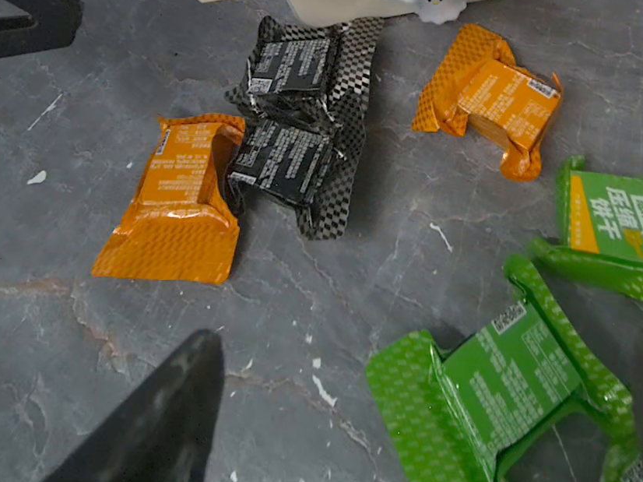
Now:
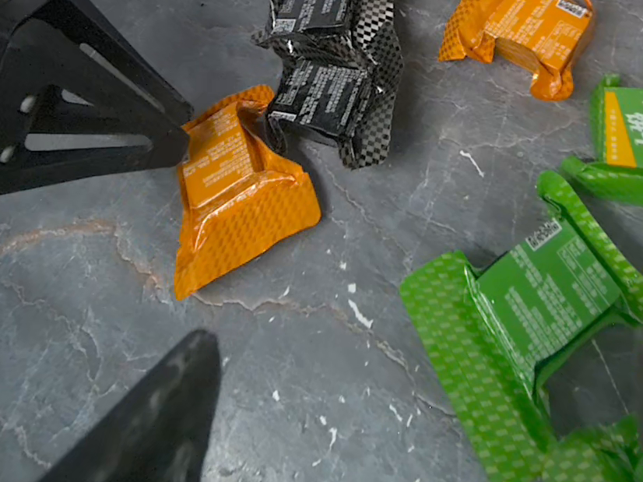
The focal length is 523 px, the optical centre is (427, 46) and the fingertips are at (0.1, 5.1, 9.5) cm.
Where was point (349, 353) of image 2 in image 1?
[311, 433]
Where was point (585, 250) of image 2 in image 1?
[548, 335]
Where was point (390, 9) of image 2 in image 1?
[367, 76]
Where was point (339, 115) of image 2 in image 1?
[299, 181]
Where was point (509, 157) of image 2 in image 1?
[477, 233]
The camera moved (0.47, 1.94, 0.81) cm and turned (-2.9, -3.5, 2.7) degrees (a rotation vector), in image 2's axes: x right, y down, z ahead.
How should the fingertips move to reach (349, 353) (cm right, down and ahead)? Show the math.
In image 1: (311, 433)
Lens distortion: small, but non-square pixels can throw off triangulation
Depth by eye ≈ 20.6 cm
Right of the camera ≈ -3.1 cm
Down from the camera ≈ 11.3 cm
From the fingertips = (right, down, depth) − fingertips = (-3.1, 11.3, 20.6) − (0.1, 5.1, 9.5) = (-3.2, 6.2, 11.1) cm
Between the fingers? no
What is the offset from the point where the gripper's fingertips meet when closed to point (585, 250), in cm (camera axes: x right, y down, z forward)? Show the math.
In image 1: (548, 335)
Lens distortion: small, but non-square pixels can throw off triangulation
Depth by eye ≈ 18.9 cm
Right of the camera ≈ 5.7 cm
Down from the camera ≈ 6.9 cm
From the fingertips = (right, down, depth) − fingertips = (5.7, 6.9, 18.9) − (0.1, 5.1, 9.5) = (5.6, 1.8, 9.4) cm
Between the fingers? no
